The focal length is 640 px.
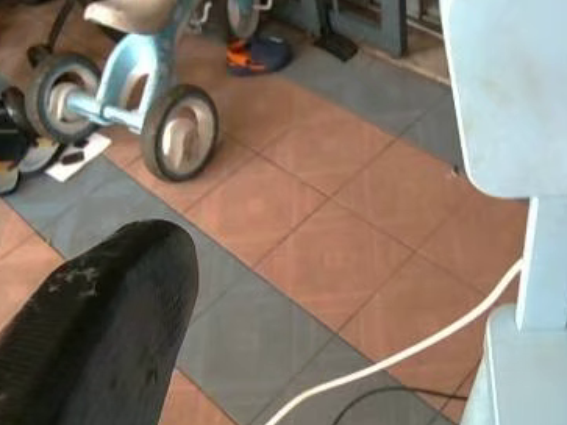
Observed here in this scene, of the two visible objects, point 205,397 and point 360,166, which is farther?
point 360,166

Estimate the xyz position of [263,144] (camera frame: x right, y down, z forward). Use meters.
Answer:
(-0.035, -0.125, 1.175)

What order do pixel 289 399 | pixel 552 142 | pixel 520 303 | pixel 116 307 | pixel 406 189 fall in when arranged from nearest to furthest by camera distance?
pixel 116 307 < pixel 552 142 < pixel 520 303 < pixel 289 399 < pixel 406 189

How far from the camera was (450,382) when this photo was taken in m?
0.86

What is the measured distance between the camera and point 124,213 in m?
1.15

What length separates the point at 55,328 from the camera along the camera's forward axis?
0.222 feet

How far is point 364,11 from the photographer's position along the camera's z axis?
127.2 centimetres

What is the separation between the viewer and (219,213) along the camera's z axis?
3.618ft

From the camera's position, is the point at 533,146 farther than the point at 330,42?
No

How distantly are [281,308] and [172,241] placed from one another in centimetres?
89.2

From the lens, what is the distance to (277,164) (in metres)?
1.14

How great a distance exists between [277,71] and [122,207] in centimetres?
41.0

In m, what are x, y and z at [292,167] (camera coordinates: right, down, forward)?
(0.019, -0.079, 1.128)

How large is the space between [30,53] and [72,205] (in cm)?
39.1

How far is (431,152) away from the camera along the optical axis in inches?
42.89

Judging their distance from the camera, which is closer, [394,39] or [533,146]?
[533,146]

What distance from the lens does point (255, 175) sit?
1.14 meters

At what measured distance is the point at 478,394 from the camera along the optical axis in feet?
2.18

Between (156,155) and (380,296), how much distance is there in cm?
43.8

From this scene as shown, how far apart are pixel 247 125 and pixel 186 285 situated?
1124 millimetres

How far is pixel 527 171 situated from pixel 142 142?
76.5 centimetres

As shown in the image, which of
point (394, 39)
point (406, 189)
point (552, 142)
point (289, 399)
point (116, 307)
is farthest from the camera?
point (394, 39)

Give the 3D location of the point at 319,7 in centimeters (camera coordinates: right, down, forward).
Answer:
(7.4, -41.5, 127.6)
